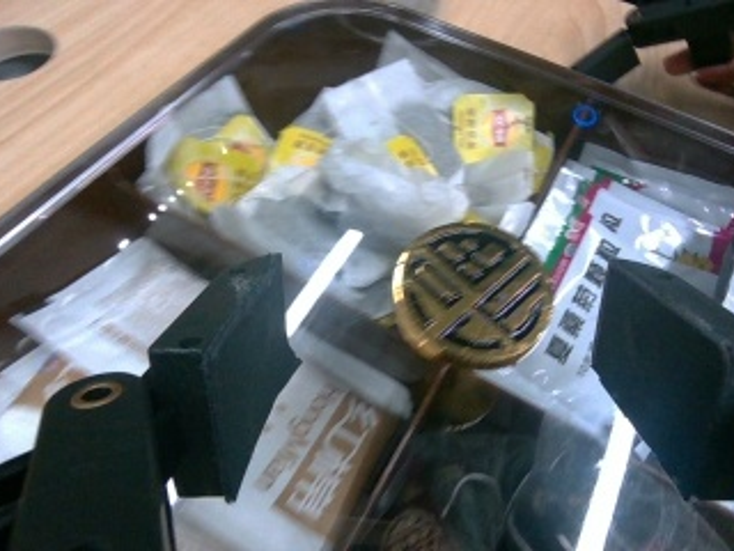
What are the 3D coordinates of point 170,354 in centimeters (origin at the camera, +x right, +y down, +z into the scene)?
(-2.7, 1.1, 7.1)

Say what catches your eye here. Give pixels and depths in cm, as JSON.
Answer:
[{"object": "round gold medallion", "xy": [473, 295], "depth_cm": 9.9}, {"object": "tray", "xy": [72, 196], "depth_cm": 15.6}, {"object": "yellow tea-bag tags", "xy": [494, 125], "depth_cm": 20.2}]

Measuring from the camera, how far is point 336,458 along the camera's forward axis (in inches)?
5.48

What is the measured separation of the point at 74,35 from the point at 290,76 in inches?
6.46

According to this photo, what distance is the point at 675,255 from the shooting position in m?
0.169

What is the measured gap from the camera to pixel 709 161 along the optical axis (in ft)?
0.579

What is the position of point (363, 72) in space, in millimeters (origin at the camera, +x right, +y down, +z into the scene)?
(-1, -92, 226)

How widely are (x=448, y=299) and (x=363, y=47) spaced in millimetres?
160

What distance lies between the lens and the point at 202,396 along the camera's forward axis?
0.236 ft

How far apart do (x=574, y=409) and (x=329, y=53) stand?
0.578ft

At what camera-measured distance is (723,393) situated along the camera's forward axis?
66mm

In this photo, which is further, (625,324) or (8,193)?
(8,193)

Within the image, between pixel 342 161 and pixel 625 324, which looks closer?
pixel 625 324

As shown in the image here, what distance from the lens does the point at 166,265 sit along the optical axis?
0.179m

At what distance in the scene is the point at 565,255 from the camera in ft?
0.495

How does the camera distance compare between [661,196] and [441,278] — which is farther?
[661,196]

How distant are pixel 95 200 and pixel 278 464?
10.1cm

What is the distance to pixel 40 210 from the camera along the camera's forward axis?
0.492ft
